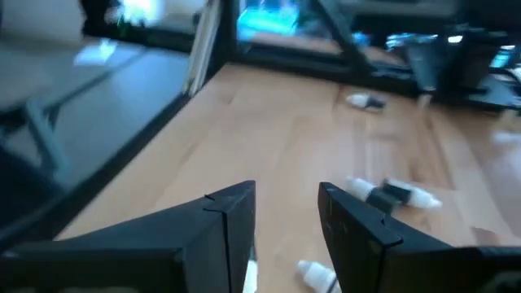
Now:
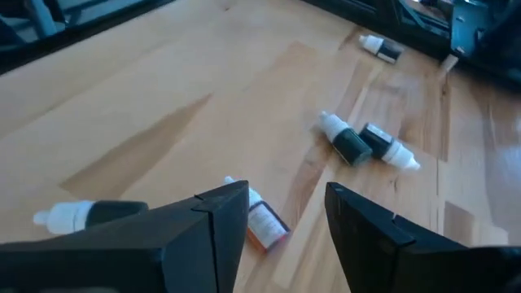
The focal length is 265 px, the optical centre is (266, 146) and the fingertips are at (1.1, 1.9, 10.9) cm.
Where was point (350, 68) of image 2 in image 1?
[349, 128]
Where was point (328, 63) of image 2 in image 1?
[330, 129]
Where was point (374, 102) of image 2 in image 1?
[379, 154]
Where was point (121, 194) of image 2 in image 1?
out of view
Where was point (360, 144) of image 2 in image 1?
[389, 199]
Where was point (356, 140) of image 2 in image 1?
[384, 196]
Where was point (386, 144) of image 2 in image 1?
[407, 192]
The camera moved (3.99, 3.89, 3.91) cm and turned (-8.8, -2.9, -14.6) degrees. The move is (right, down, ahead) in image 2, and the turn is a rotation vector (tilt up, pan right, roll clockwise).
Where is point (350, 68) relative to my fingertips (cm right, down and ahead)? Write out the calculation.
Match in image 1: (349, 128)
Lens distortion: small
Corrected for the turn = (349, 128) rotated by (8.8, 2.9, 14.6) degrees = (373, 110)
Shift in y = 110 - 68 = 42 px
Pixels from centre = 110 - 146 = -36 px
Depth = (focal length * move down - pixels from centre * move ahead) / shift = (265 * 3.89 - (-36) * 3.91) / 42 = (1030.85 - (-140.76)) / 42 = 1171.61 / 42 = 27.9 cm
Right of the camera = (x - centre x) * depth / focal length = (350 - 266) * 27.9 / 265 = 8.8 cm
Down from the camera = (y - centre y) * depth / focal length = (68 - 146) * 27.9 / 265 = -8.2 cm
From the fingertips = (right, down, depth) - fingertips = (8.8, -8.2, 27.9) - (1.1, 1.9, 10.9) = (7.7, -10.1, 17.0) cm
Is that point where the fingertips would close? no
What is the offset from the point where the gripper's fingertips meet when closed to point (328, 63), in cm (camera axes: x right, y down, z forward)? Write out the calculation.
Match in image 1: (330, 129)
Lens distortion: small
Corrected for the turn = (330, 129) rotated by (8.8, 2.9, 14.6) degrees = (353, 106)
Shift in y = 106 - 63 = 43 px
Pixels from centre = 106 - 146 = -40 px
Depth = (focal length * move down - pixels from centre * move ahead) / shift = (265 * 3.89 - (-40) * 3.91) / 43 = (1030.85 - (-156.4)) / 43 = 1187.25 / 43 = 27.6 cm
Right of the camera = (x - centre x) * depth / focal length = (328 - 266) * 27.6 / 265 = 6.5 cm
Down from the camera = (y - centre y) * depth / focal length = (63 - 146) * 27.6 / 265 = -8.6 cm
From the fingertips = (right, down, depth) - fingertips = (6.5, -8.6, 27.6) - (1.1, 1.9, 10.9) = (5.4, -10.5, 16.7) cm
Is that point where the fingertips would close? no
